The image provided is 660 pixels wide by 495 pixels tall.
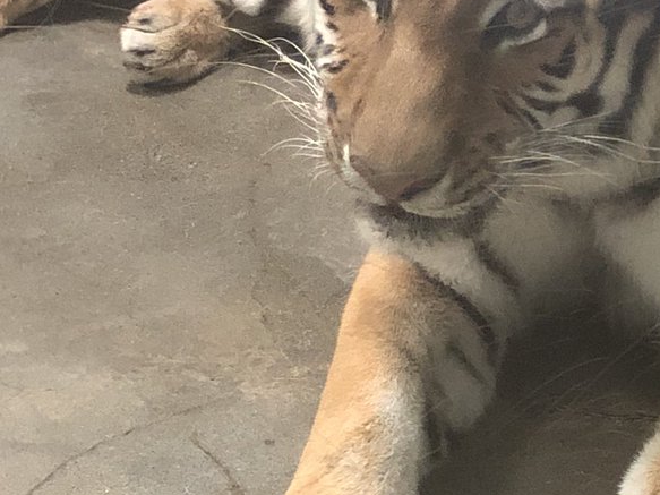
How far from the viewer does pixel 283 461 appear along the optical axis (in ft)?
4.26

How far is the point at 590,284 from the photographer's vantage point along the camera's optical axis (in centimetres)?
127

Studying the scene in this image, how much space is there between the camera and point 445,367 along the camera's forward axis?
4.36ft

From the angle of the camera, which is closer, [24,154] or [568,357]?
[568,357]

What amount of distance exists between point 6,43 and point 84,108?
9.1 inches

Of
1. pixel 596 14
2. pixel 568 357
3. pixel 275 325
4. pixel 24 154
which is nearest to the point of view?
pixel 596 14

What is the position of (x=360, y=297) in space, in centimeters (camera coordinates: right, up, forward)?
(4, -6, 140)

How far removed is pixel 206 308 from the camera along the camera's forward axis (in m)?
1.54

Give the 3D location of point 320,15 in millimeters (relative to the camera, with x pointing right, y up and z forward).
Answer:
(-8, 224, 1182)

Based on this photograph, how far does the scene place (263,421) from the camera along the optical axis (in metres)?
1.36

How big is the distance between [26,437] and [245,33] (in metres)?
0.88

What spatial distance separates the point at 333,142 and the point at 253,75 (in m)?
0.83

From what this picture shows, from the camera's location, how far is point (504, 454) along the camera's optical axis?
1.21m

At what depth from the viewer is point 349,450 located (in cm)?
121

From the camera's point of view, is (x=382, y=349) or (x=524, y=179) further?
(x=382, y=349)

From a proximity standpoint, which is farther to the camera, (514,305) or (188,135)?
(188,135)

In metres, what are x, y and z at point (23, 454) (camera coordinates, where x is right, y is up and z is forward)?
(-0.33, -0.23, 1.33)

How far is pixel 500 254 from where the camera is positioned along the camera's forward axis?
1274mm

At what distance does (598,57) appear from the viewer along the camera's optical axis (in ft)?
3.41

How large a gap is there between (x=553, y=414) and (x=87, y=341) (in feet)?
1.94

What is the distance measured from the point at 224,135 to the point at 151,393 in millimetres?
560

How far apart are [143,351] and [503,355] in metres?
0.45

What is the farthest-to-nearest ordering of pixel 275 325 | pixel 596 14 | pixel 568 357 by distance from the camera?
pixel 275 325 → pixel 568 357 → pixel 596 14
